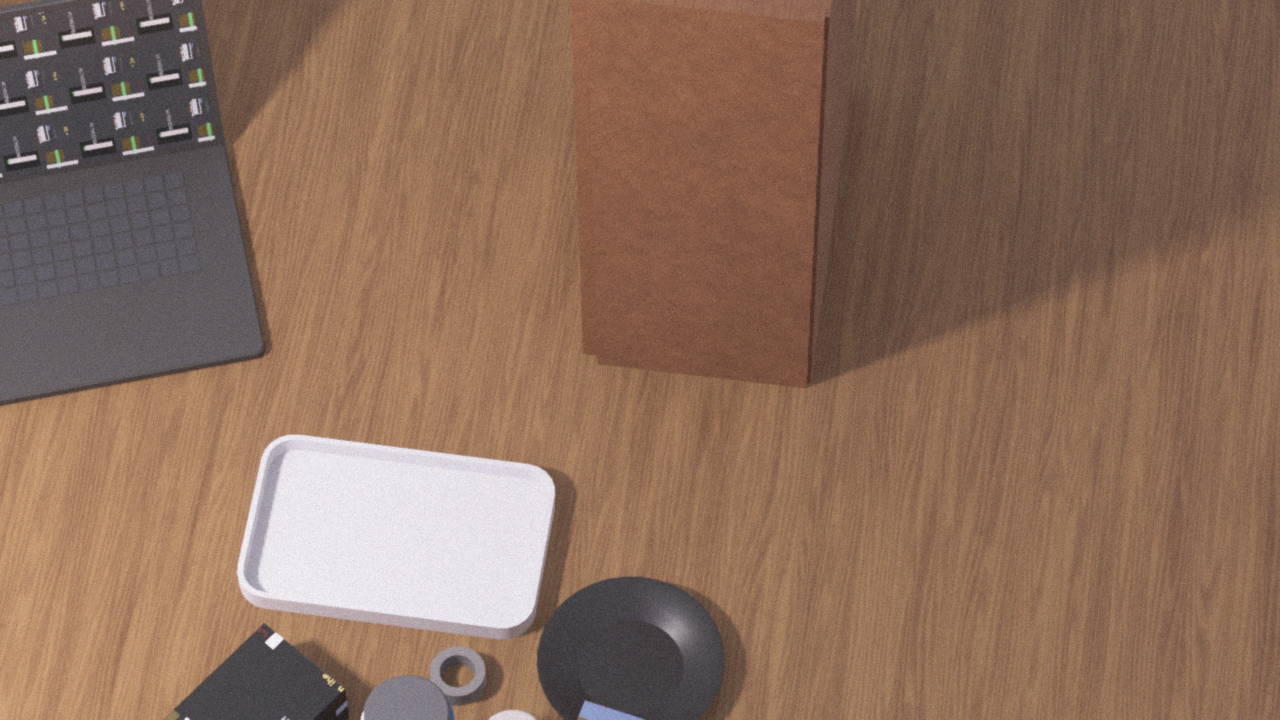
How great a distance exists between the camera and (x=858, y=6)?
4365 millimetres

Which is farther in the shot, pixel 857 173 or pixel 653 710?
pixel 857 173

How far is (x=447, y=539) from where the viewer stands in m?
4.064

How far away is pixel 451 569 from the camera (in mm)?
4048

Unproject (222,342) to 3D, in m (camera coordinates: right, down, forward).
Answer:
(-0.384, -0.016, 4.161)

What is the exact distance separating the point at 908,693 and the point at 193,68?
88.6 cm

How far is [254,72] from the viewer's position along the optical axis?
433.0 centimetres

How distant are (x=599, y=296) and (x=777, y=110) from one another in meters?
0.364

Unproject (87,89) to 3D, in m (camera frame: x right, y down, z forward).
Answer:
(-0.512, -0.250, 4.185)

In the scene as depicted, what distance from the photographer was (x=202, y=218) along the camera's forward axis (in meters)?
4.231

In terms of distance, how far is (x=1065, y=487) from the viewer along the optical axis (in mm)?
4091

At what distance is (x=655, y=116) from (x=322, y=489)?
53.0 centimetres

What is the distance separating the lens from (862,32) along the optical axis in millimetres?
4349

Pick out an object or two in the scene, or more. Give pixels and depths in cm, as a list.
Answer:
- plate [631,651]: 400.4 cm

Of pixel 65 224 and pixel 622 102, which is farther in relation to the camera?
pixel 65 224

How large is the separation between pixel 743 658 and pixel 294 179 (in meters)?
0.658

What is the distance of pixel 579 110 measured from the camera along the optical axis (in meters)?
3.817
